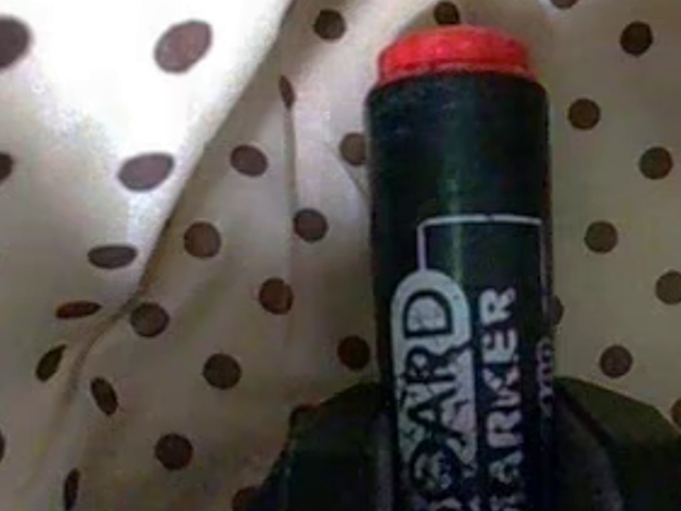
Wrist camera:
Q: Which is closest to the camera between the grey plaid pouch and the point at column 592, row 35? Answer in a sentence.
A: I don't see any grey plaid pouch in this image.
Q: Give me the range from the camera to the dark marker. Answer in a sentence.
A: It's 8.7 cm away.
Q: Find the depth of the point at column 502, row 400. Answer in a sentence.
A: It's roughly 8.7 cm from the lens.
